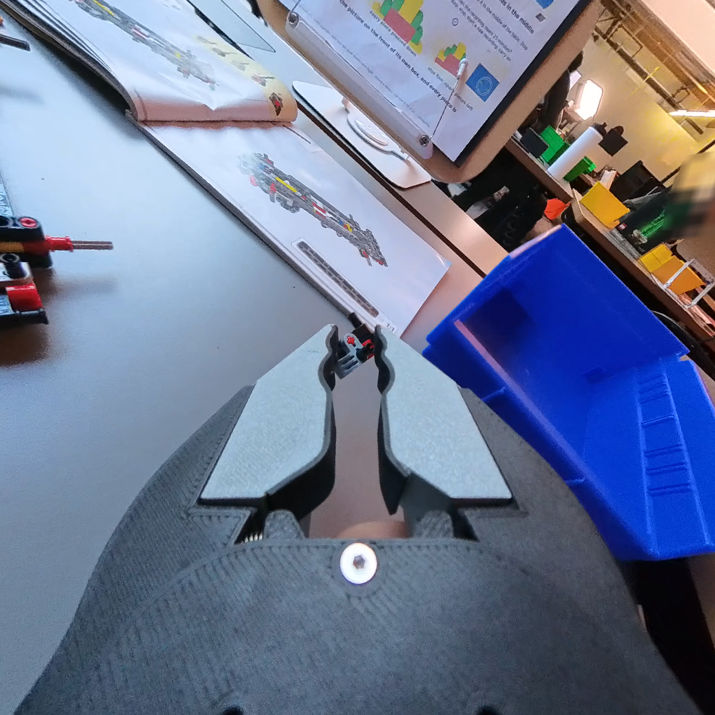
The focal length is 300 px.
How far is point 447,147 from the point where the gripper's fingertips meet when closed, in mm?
335

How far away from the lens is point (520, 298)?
1.417 ft

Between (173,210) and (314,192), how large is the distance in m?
0.145

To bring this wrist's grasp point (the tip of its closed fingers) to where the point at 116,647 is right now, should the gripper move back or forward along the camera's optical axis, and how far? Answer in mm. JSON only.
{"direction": "back", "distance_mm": 112}

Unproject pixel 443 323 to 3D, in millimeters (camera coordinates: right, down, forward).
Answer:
(62, -25, 215)

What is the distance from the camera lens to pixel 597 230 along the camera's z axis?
1.275m

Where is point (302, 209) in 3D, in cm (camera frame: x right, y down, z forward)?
(-5.0, -13.6, 27.5)

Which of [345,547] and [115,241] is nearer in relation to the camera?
[345,547]

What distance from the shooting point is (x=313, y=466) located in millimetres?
70

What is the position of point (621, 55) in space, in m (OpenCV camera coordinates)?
(3.632, -4.160, 4.130)

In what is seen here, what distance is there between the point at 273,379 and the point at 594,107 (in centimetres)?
465.0

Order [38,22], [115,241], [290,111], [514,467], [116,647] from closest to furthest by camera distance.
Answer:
[116,647] → [514,467] → [115,241] → [38,22] → [290,111]

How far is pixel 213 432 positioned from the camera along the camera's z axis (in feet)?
0.259

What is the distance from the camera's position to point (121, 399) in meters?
0.134

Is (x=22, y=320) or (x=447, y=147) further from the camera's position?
(x=447, y=147)

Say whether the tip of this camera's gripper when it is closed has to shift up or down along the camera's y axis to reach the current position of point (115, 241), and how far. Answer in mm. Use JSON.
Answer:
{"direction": "up", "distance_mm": 53}

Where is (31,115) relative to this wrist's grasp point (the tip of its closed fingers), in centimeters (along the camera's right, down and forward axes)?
(-20.3, -13.7, 3.5)

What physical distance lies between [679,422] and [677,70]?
6649 mm

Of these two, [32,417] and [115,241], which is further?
[115,241]

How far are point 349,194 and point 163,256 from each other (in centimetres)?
22.8

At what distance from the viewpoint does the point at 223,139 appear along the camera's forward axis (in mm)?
271

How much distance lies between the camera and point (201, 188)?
0.232 m

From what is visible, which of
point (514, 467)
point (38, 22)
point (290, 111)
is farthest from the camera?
point (290, 111)

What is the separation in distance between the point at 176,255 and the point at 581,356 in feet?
1.591

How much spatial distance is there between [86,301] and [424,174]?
543mm

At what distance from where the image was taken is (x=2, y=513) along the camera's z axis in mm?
101

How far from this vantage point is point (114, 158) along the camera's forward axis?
203mm
